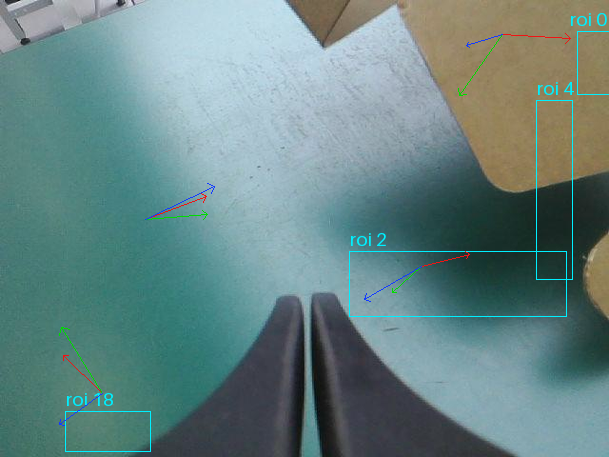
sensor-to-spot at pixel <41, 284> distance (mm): 376
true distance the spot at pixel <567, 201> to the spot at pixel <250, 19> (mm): 439
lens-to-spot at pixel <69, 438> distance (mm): 291
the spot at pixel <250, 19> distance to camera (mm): 607
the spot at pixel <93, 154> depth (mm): 478
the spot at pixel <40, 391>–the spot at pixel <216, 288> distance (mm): 130
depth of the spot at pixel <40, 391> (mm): 315
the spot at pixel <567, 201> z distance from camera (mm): 338
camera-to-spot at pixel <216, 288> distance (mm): 343
